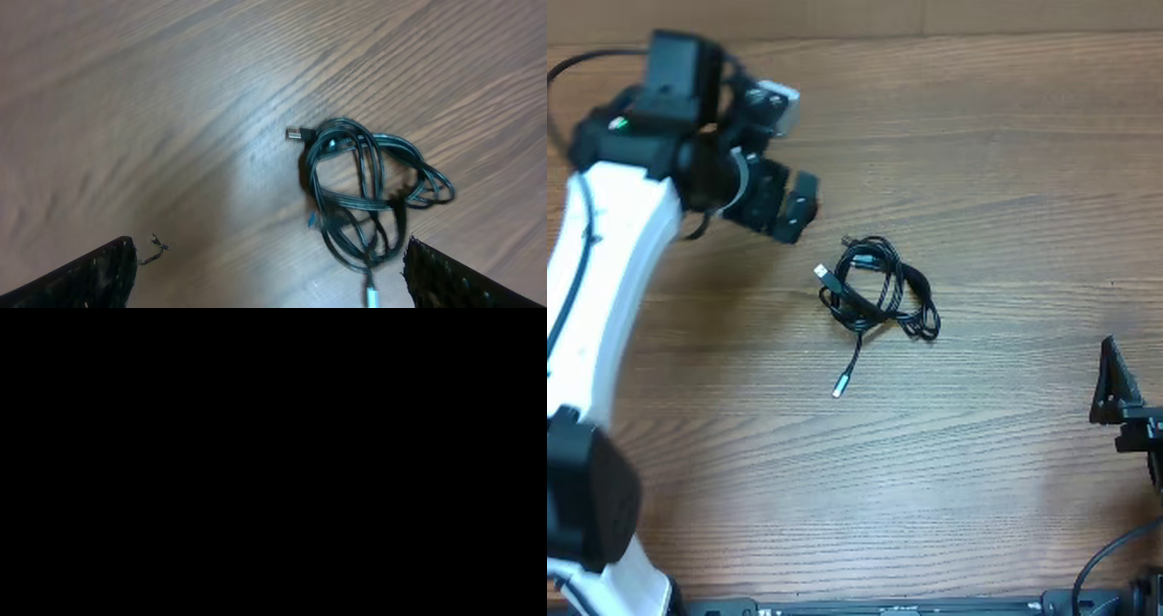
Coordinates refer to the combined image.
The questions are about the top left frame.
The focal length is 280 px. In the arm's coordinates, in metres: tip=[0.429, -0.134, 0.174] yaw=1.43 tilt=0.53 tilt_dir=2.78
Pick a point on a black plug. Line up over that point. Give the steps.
Black plug: at (296, 134)
Going straight down, the gripper lands at: (249, 198)
Error right in the picture ≈ 0.047 m
Error up in the picture ≈ 0.065 m
Picture right, in the arm's axes = (cos(yaw), sin(yaw)) = (cos(1.43), sin(1.43)) = (0.140, 0.990)
Picture up, in the arm's axes = (-sin(yaw), cos(yaw)) = (-0.990, 0.140)
Move = error right × picture right + error up × picture up = 0.047 × (0.140, 0.990) + 0.065 × (-0.990, 0.140) = (-0.058, 0.056) m
New position = tip + move = (0.429, -0.134) + (-0.058, 0.056) = (0.371, -0.078) m
Length of the move = √((-0.058)² + 0.056²) = 0.081 m
Lined up before the move (within 0.02 m)? 0.081 ≥ 0.02, so no
